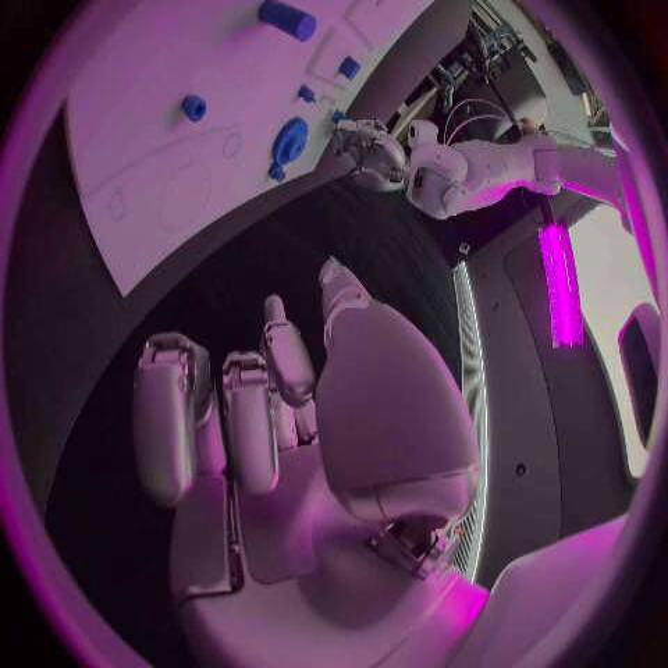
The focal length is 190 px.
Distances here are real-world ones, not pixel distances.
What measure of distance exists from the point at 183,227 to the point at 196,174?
0.054 metres

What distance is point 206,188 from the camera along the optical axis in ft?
0.490

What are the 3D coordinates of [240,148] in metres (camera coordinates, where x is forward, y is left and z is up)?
(0.148, 0.095, 0.159)

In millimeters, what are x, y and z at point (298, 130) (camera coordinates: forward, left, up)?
(186, 40, 212)

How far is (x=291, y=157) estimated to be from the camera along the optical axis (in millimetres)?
213

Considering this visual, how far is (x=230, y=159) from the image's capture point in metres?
0.149

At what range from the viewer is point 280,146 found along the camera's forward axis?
19.0cm

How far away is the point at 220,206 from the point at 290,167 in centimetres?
14.7

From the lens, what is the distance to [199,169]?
0.123 metres

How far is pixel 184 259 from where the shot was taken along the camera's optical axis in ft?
0.670

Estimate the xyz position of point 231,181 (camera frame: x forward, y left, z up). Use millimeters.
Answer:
(177, 117, 146)

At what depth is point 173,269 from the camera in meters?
0.191

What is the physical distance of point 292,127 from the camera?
6.99 inches

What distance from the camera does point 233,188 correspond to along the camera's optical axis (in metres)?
0.189
